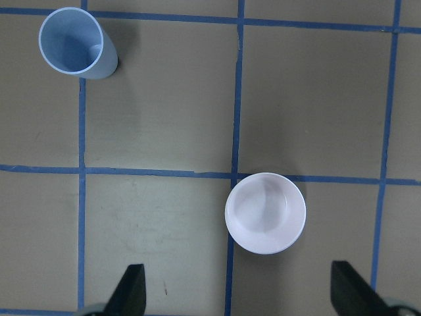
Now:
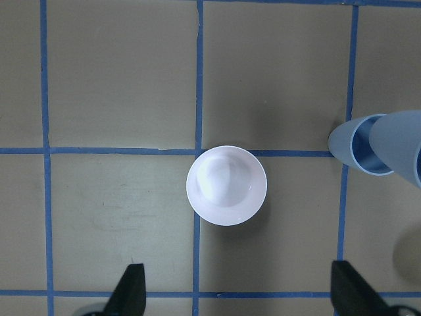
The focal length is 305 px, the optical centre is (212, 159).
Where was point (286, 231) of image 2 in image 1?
[320, 257]
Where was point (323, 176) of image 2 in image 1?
[359, 203]
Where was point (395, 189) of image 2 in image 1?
out of view
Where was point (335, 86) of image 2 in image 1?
[373, 113]
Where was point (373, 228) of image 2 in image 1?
[407, 256]
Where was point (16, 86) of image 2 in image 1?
[54, 106]
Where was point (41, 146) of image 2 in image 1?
[77, 166]
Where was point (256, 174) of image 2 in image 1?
[293, 201]
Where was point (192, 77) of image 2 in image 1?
[230, 101]
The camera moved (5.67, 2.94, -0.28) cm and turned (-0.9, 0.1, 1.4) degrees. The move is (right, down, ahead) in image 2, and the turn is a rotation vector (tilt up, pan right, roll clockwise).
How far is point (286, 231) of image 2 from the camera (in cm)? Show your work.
Match in image 1: (320, 257)
Lens distortion: small
Without the rotation = (320, 257) rotated by (0.9, -0.1, -1.4) degrees = (321, 249)
Disparity in x = 321 - 286 = 35 px
Pixels from centre = 321 - 212 = 109 px
Depth = (focal length * move right - pixels from centre * move ahead) / disparity = (305 * 5.67 - 109 * (-0.28)) / 35 = (1729.35 - (-30.52)) / 35 = 1759.87 / 35 = 50.3 cm
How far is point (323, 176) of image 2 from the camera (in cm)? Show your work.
Match in image 1: (359, 203)
Lens distortion: small
Without the rotation = (359, 203) rotated by (0.9, -0.1, -1.4) degrees = (359, 195)
Disparity in x = 359 - 323 = 36 px
Pixels from centre = 359 - 212 = 147 px
Depth = (focal length * move right - pixels from centre * move ahead) / disparity = (305 * 5.67 - 147 * (-0.28)) / 36 = (1729.35 - (-41.16)) / 36 = 1770.51 / 36 = 49.2 cm
